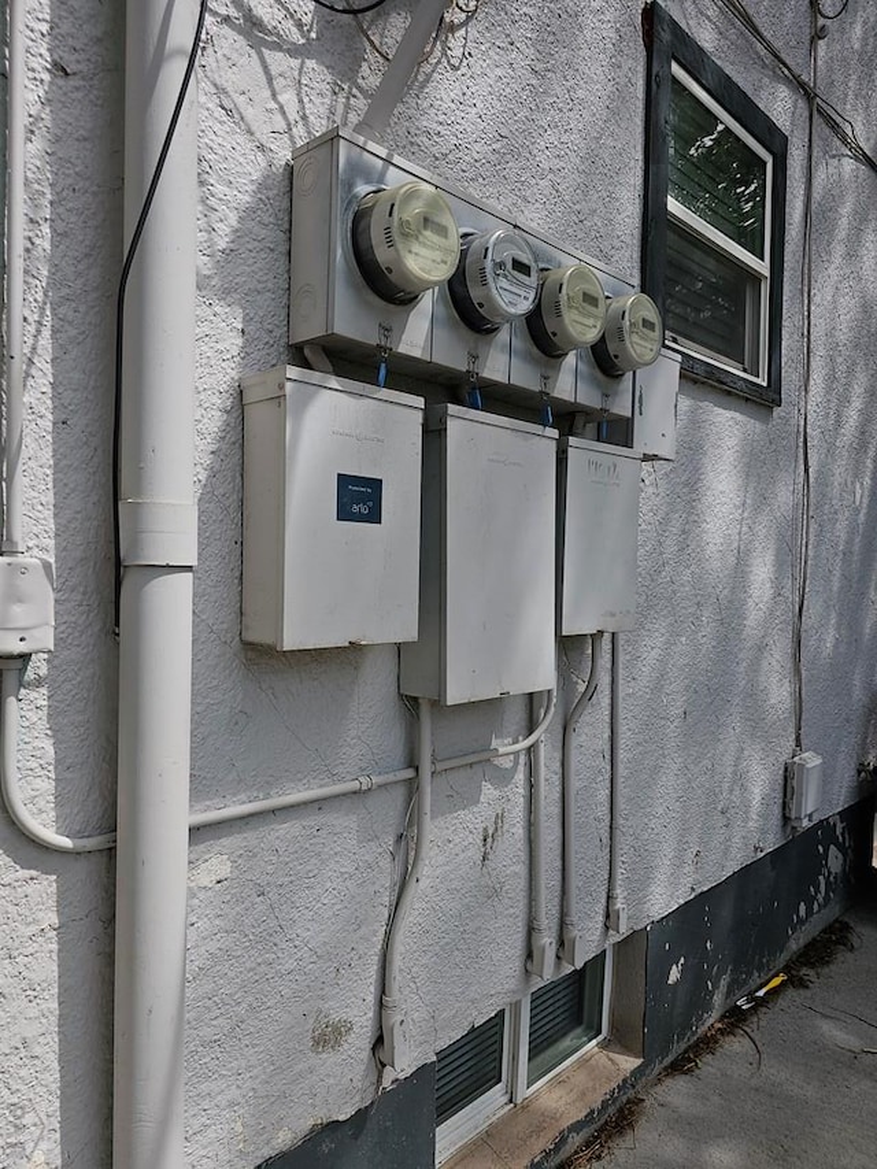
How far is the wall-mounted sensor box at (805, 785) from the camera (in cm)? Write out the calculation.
Edges: (804, 751), (801, 829)
True span ~ 32.7 cm
Span in the image = sqrt((804 - 801)**2 + (829 - 751)**2) = 78 px
Focal length ~ 820 px
Depth = focal length * true span / span in the image = 820 * 32.7 / 78 = 343.8 cm
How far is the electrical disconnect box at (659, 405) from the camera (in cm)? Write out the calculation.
Edges: (662, 350), (656, 460)
True span ~ 32.0 cm
Span in the image = sqrt((662 - 656)**2 + (460 - 350)**2) = 110 px
Depth = focal length * true span / span in the image = 820 * 32.0 / 110 = 238.5 cm
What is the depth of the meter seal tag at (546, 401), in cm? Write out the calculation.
Edges: (545, 375), (547, 427)
True span ~ 12.8 cm
Span in the image = sqrt((547 - 545)**2 + (427 - 375)**2) = 52 px
Depth = focal length * true span / span in the image = 820 * 12.8 / 52 = 201.8 cm
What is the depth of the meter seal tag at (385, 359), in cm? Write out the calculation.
Edges: (386, 326), (382, 388)
True span ~ 12.1 cm
Span in the image = sqrt((386 - 382)**2 + (388 - 326)**2) = 62 px
Depth = focal length * true span / span in the image = 820 * 12.1 / 62 = 160.0 cm
